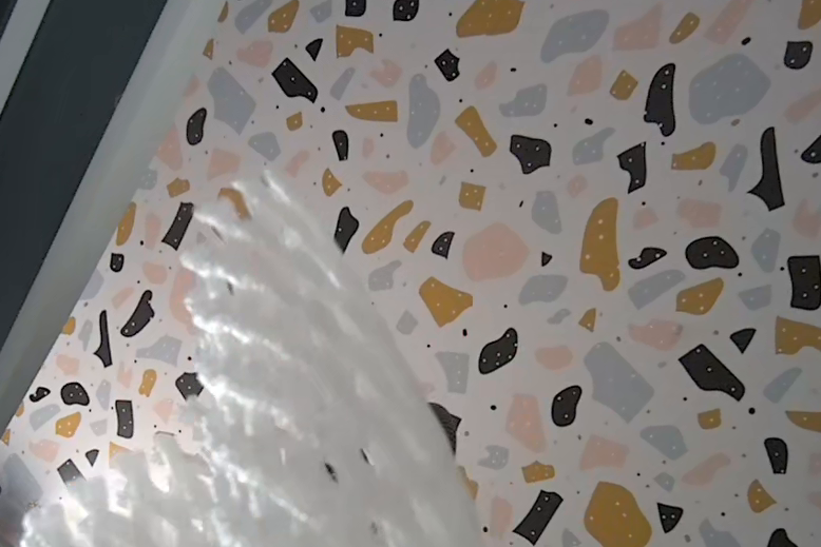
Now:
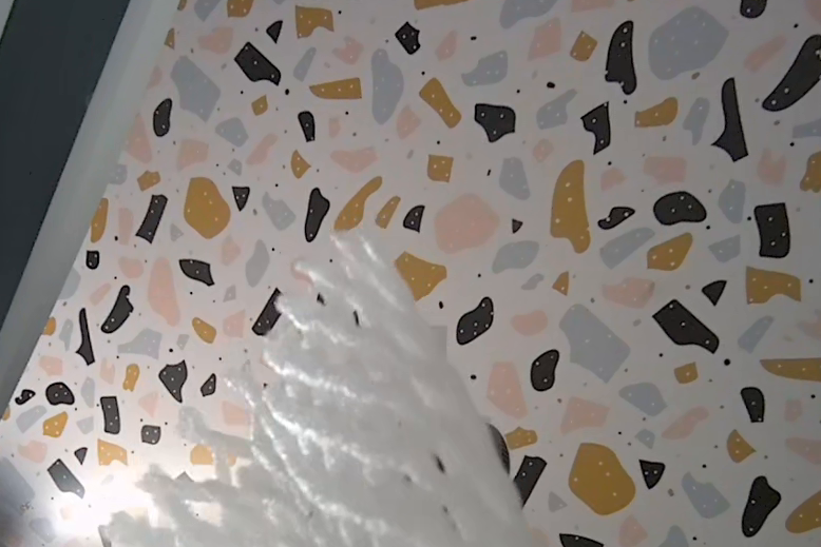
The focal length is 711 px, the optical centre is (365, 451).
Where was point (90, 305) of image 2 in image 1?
[111, 307]
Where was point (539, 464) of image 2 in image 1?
[555, 499]
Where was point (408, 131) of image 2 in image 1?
[442, 157]
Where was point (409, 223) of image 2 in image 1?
[438, 249]
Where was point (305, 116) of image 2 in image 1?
[339, 135]
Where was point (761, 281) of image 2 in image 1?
[791, 332]
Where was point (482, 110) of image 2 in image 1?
[518, 141]
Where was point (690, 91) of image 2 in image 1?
[729, 137]
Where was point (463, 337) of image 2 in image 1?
[485, 367]
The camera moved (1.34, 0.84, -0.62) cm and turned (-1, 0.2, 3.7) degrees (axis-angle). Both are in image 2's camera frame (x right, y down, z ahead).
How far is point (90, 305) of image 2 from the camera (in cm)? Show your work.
Same point in image 1: (111, 307)
Lens distortion: small, but non-square pixels can throw off triangulation
Estimated depth ≈ 84.5 cm
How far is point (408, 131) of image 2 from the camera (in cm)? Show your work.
Same point in image 1: (442, 157)
Lens distortion: small, but non-square pixels can throw off triangulation
Estimated depth ≈ 70.0 cm
